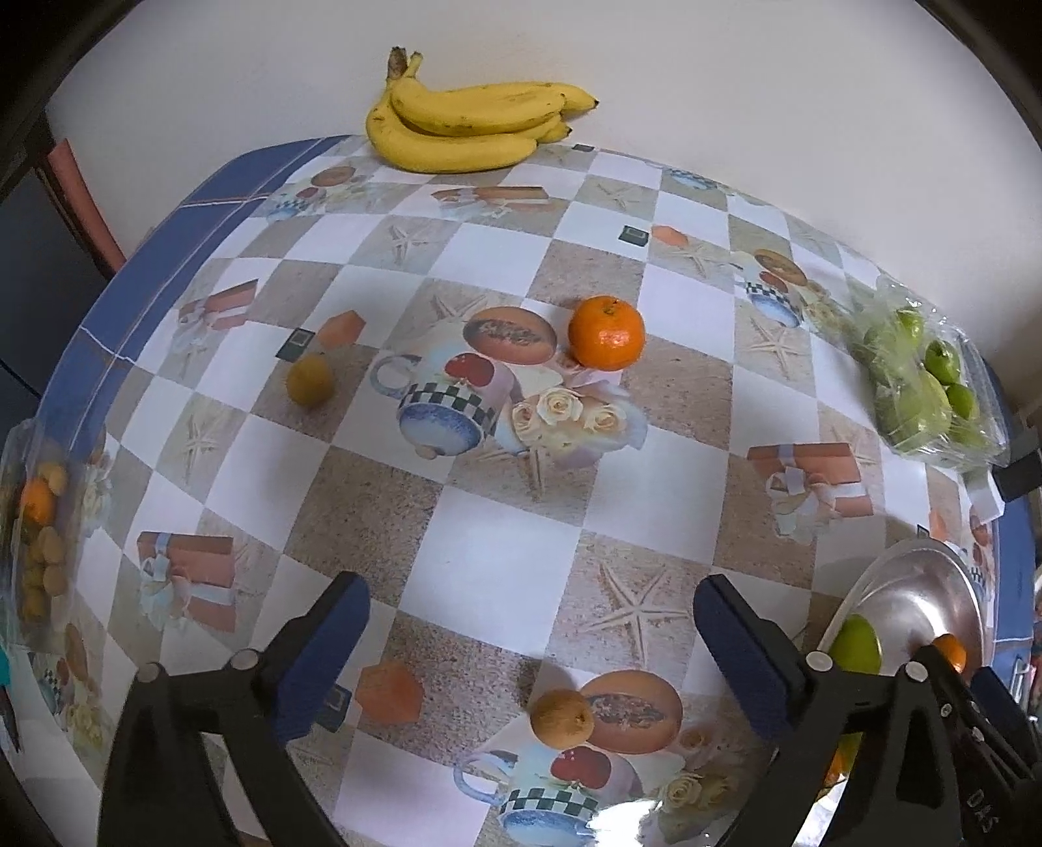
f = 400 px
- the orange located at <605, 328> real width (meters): 0.039
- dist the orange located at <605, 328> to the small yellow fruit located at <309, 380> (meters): 0.152
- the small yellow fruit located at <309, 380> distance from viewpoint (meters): 0.182
